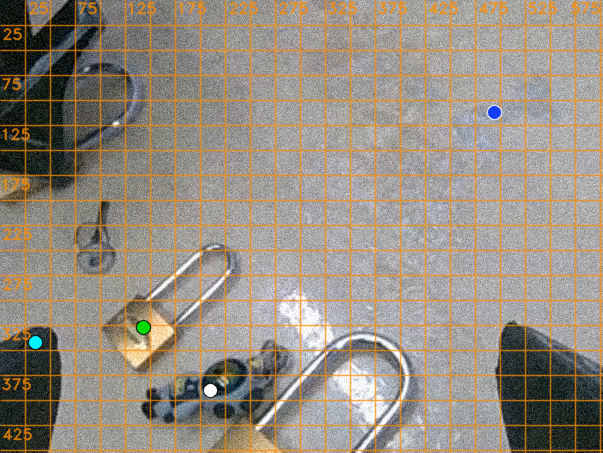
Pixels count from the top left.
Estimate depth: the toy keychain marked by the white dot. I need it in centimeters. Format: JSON {"result_cm": 32.8}
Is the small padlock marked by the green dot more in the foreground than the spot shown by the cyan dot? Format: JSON {"result": false}
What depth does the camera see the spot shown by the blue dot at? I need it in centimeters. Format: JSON {"result_cm": 39.8}
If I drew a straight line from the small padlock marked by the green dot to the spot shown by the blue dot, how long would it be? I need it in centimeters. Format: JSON {"result_cm": 21.0}
